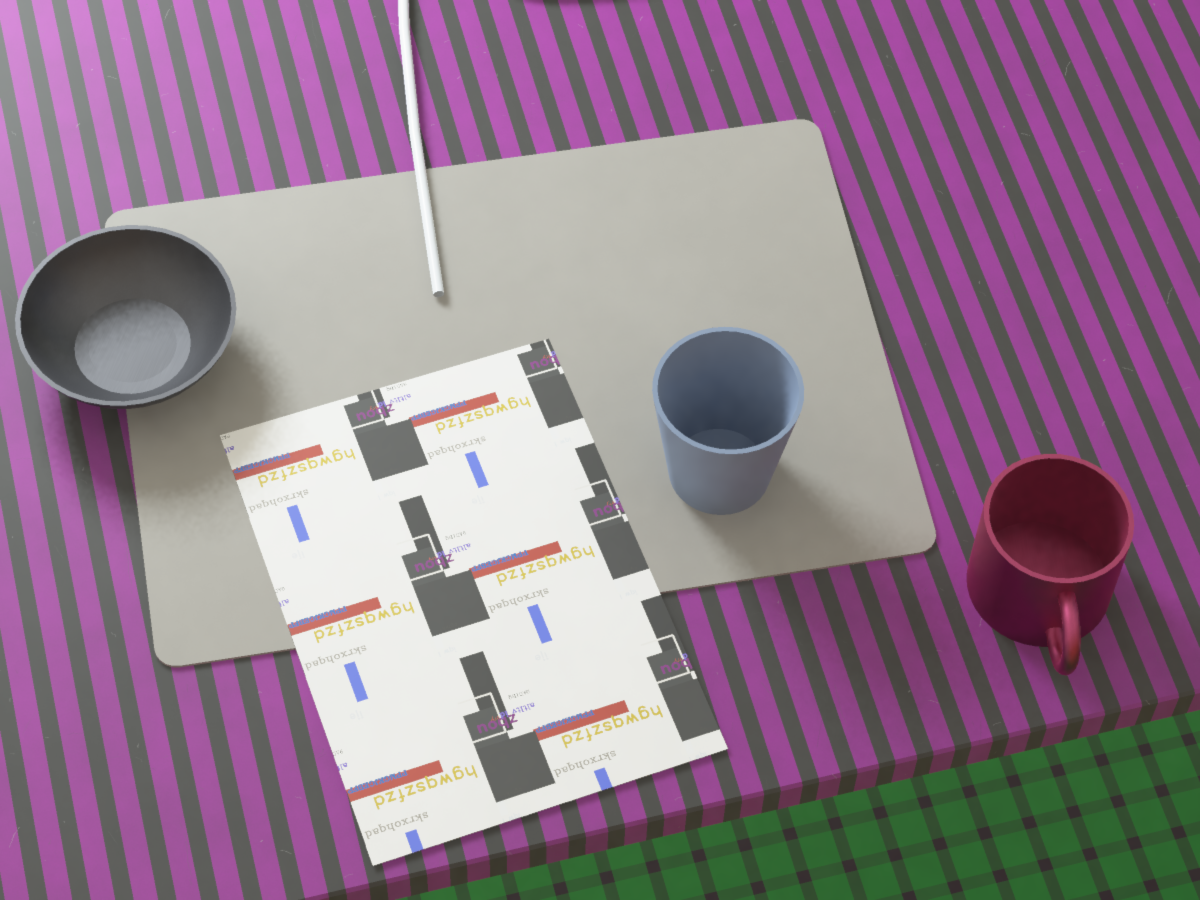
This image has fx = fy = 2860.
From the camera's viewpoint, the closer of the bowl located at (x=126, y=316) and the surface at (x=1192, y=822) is the bowl located at (x=126, y=316).
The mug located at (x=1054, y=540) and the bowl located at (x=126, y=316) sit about 1.9 feet from each other.
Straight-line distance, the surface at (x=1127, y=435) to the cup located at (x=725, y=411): 0.8 feet.
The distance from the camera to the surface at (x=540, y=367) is 5.7 feet.
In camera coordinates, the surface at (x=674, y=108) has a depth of 6.1 feet.
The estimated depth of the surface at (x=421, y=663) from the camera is 5.4 feet.
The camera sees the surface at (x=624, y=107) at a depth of 6.1 feet.
